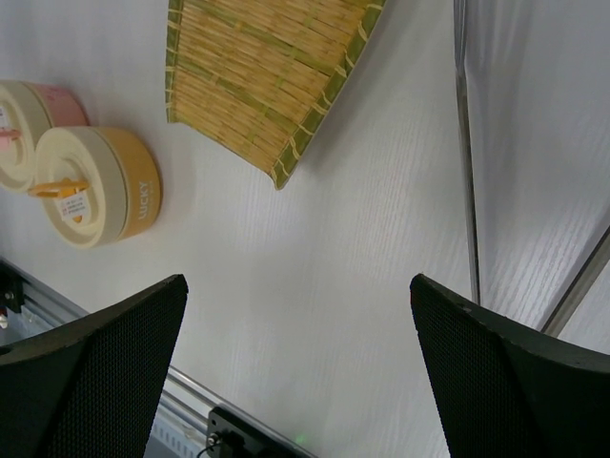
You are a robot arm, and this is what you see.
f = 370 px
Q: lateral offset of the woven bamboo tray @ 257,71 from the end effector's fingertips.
30 mm to the left.
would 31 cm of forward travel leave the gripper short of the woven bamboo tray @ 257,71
no
